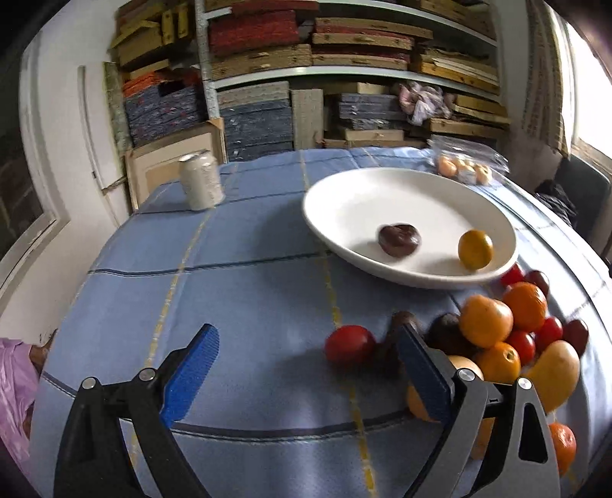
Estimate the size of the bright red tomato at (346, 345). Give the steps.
Real span ≈ 3.1 cm
Edges: (324, 345), (375, 345)
Apparent span = 375 - 324 = 51 px
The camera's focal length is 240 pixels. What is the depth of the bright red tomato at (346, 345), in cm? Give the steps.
Depth = focal length · real span / apparent span = 240 · 3.1 / 51 = 14.6 cm
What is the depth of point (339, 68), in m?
0.919
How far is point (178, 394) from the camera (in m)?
0.066
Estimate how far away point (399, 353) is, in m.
0.101
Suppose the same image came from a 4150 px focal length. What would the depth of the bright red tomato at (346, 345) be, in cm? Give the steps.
Depth = focal length · real span / apparent span = 4150 · 3.1 / 51 = 252.3 cm
